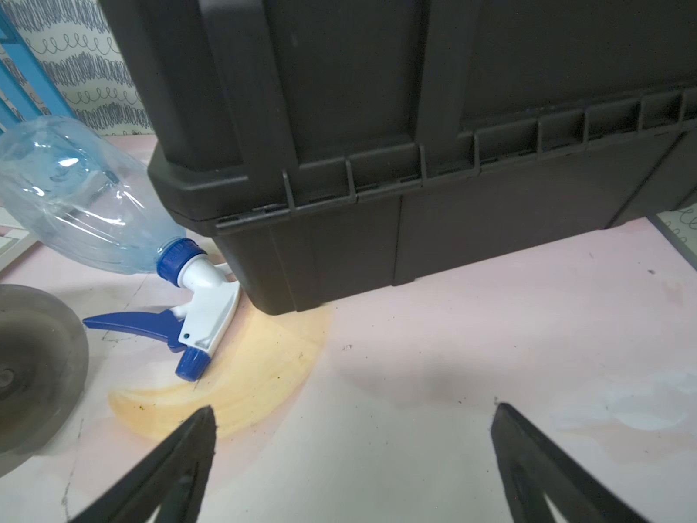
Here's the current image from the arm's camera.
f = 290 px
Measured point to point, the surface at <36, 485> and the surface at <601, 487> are 9.3 in apart.
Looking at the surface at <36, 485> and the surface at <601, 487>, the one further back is the surface at <36, 485>.
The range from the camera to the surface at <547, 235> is 8.7 in.
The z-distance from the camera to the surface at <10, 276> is 9.4 in.
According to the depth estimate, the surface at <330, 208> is 4.8 in from the camera.
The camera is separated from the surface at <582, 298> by 8.1 in.
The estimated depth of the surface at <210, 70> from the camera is 3.7 in.
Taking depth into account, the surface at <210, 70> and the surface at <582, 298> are 9.8 in apart.
